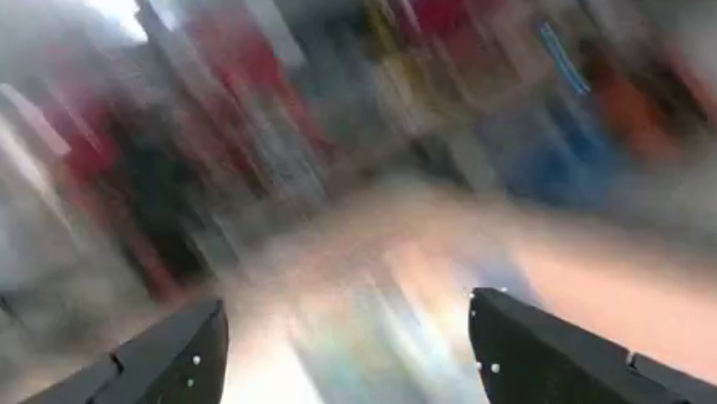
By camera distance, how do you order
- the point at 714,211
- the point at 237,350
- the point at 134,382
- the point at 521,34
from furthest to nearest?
the point at 521,34 > the point at 714,211 > the point at 237,350 > the point at 134,382

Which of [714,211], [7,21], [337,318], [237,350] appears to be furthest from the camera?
[7,21]

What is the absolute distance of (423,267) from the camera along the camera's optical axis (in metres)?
0.489

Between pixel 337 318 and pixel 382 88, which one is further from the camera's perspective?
pixel 382 88

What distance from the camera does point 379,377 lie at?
0.390m

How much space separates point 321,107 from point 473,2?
0.884 meters

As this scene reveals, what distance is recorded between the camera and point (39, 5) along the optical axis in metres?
2.088

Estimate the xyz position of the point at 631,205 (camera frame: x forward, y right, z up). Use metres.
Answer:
(2.288, 1.131, -0.017)

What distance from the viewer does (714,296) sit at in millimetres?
372

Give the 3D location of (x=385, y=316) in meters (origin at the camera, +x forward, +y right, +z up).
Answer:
(0.441, 0.022, -0.098)

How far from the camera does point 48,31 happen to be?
211.0 cm

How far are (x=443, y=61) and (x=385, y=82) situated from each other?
298 millimetres

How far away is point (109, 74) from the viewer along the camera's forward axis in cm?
219.1

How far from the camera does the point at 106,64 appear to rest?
7.164 feet

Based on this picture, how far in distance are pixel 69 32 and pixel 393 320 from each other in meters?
2.292

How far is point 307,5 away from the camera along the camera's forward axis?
2365mm

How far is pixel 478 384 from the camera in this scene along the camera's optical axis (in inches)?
14.11

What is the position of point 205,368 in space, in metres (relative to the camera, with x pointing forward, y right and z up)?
(0.082, -0.025, -0.027)

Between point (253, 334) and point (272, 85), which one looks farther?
point (272, 85)

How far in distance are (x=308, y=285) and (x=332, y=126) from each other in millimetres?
1830

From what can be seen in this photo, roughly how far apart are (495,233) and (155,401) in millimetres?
555

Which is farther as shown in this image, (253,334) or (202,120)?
(202,120)

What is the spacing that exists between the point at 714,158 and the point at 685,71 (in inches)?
18.42
